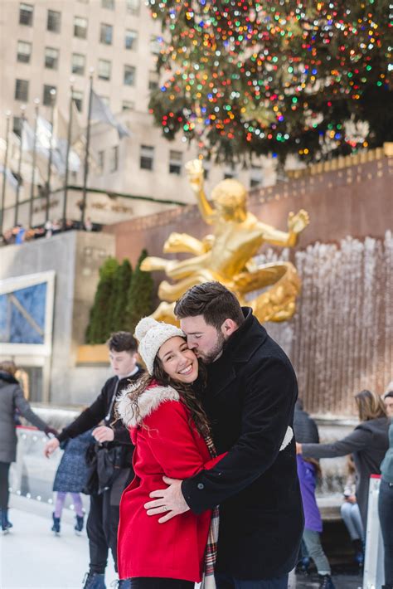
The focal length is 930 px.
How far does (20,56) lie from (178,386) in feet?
147

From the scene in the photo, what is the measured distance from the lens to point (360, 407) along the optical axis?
6.07 m

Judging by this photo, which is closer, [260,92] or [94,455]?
[94,455]

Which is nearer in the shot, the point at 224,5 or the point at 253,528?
the point at 253,528

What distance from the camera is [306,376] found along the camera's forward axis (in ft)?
43.9

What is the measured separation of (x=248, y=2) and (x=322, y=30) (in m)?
1.31

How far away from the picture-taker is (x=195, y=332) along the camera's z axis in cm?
301

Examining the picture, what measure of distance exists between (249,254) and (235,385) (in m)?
9.81

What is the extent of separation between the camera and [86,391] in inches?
690

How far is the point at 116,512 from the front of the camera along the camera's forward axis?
16.9 ft

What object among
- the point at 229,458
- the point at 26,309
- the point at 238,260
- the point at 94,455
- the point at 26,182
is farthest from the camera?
the point at 26,182

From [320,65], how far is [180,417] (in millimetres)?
12298

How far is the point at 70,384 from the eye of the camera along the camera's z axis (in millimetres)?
18047

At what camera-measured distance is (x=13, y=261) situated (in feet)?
68.8

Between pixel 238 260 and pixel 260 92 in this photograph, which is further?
pixel 260 92

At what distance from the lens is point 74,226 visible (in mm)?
20781

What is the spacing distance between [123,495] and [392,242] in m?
9.75

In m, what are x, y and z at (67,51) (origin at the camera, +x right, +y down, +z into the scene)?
(-6.46, -12.19, 46.47)

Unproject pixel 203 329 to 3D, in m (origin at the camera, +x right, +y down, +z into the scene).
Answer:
(0.02, 0.11, 3.01)

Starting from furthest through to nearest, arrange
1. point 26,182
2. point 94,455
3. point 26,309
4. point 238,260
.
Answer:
point 26,182, point 26,309, point 238,260, point 94,455

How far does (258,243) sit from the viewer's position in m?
12.6

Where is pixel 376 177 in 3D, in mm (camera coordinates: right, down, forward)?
(2483, -1615, 12773)

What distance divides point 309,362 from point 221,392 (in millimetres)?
10484
